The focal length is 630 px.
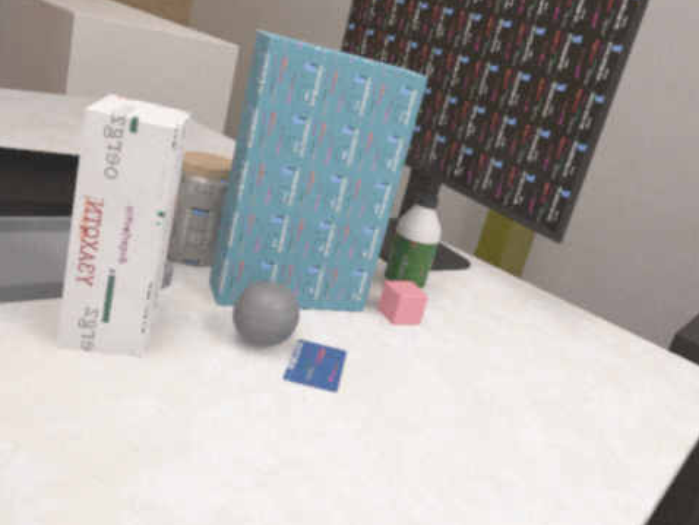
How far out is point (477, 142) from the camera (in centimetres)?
92.1

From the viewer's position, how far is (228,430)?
52.3 cm

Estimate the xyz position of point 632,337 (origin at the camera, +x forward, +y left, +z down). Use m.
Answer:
(0.928, -0.435, 0.114)

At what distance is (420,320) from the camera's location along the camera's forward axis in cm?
78.8

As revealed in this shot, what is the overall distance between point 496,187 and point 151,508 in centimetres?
63.2

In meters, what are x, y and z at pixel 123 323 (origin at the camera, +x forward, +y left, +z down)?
(0.577, 0.195, 0.052)

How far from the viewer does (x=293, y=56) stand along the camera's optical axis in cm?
62.9

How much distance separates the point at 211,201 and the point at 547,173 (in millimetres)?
435

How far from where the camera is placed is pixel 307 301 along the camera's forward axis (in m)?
0.75

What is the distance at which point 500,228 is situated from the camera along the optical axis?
2.89m

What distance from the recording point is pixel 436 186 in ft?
3.38

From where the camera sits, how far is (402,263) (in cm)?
84.8

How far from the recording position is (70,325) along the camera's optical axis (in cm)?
57.2

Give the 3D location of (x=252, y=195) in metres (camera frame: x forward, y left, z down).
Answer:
(0.676, 0.101, -0.072)

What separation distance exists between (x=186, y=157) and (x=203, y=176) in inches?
1.40
